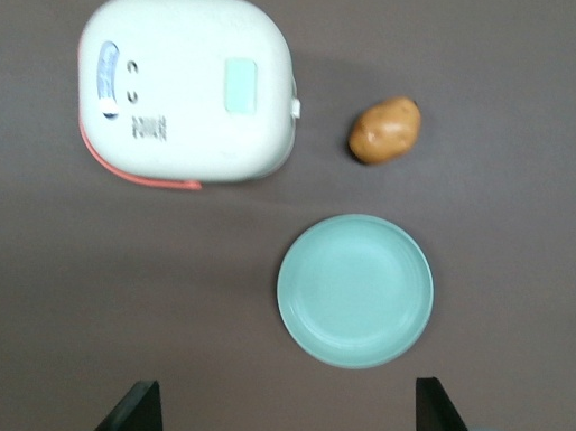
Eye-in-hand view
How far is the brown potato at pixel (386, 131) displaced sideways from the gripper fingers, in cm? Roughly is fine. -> 8 cm to the right
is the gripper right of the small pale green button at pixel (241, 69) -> yes
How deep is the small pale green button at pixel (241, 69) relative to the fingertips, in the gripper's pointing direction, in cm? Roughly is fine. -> 23 cm
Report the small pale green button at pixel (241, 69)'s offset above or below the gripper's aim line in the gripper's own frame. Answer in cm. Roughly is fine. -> 16 cm up
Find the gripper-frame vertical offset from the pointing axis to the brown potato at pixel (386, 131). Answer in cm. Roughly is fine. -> 12 cm up
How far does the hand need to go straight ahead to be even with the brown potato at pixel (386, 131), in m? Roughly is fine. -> 0.36 m
